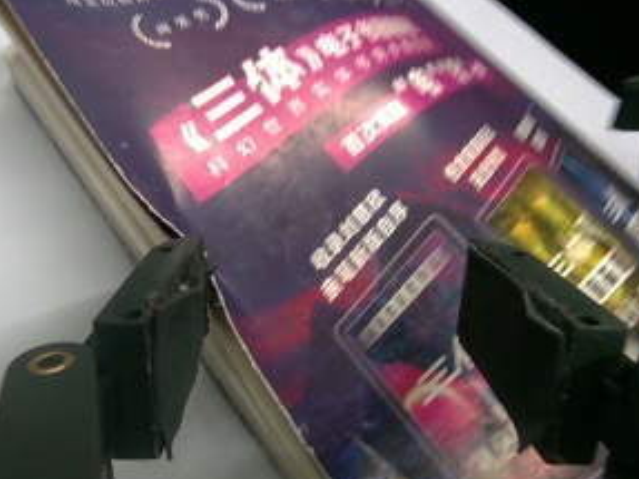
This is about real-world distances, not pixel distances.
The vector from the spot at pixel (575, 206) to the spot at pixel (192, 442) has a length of 14.3 cm.
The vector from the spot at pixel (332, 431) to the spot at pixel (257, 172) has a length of 7.2 cm.
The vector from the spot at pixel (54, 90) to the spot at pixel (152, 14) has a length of 4.1 cm.
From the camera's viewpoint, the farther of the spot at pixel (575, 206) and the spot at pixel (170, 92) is the spot at pixel (575, 206).
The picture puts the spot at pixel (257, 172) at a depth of 13.8 cm.
